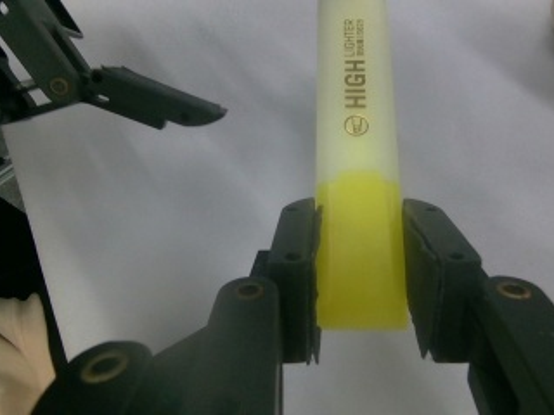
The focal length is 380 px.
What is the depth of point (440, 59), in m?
0.19
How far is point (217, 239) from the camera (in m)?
0.17
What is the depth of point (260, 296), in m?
0.07
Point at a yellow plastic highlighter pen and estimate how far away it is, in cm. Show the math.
Pixel: (359, 173)
Opposite edges: (317, 165), (397, 165)
Apparent size = 397 - 317 = 80 px
Physical size ≈ 1.9 cm
Distance = focal length * physical size / apparent size = 380 * 1.9 / 80 = 9.0 cm
